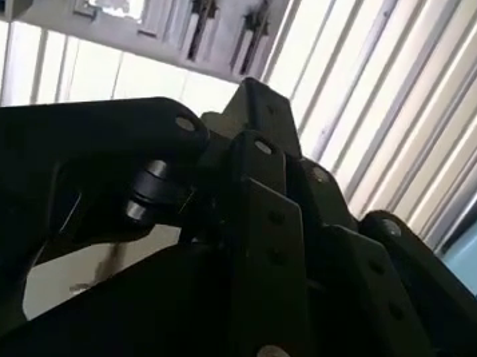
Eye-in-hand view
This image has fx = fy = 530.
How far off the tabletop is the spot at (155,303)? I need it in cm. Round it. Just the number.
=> 29
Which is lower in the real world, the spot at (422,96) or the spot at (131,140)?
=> spot at (422,96)
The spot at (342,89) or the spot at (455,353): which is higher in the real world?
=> spot at (455,353)
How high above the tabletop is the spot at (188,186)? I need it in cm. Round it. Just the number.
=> 25
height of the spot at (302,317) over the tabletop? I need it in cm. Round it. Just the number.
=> 29
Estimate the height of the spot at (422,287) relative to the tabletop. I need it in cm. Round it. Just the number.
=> 27
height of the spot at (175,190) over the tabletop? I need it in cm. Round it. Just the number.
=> 25
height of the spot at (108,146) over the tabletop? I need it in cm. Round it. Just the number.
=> 26
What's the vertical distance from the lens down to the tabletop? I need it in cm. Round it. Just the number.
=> 34
